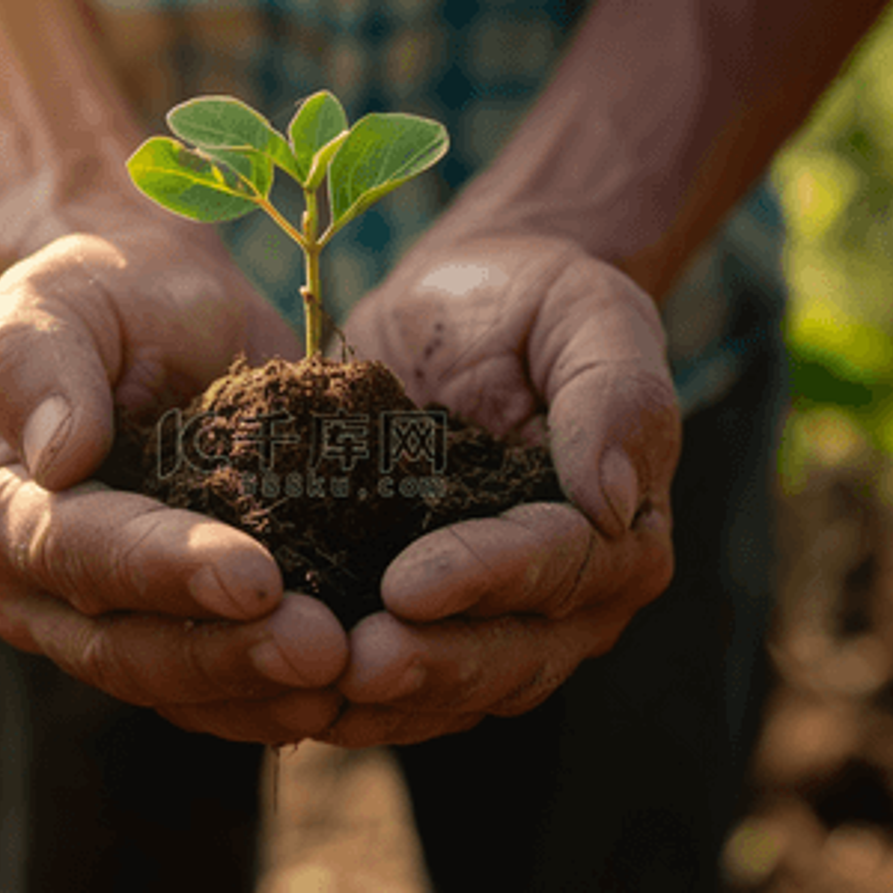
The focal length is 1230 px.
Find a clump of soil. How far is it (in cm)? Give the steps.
Position in the image: (322, 471)
Opposite edges: (114, 447), (561, 495)
Apparent span = √((561 − 114)² + (495 − 447)²) = 450 px
Actual span ≈ 11.3 cm
Depth = focal length × actual span / apparent span = 1230 × 11.3 / 450 = 30.9 cm
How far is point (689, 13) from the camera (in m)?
0.411
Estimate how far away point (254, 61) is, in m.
0.398
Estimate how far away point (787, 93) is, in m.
0.434
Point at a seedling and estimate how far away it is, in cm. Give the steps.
Position in the image: (302, 156)
Opposite edges: (129, 168), (436, 162)
Apparent span = √((436 − 129)² + (168 − 162)²) = 307 px
Actual span ≈ 7.5 cm
Depth = focal length × actual span / apparent span = 1230 × 7.5 / 307 = 30.0 cm
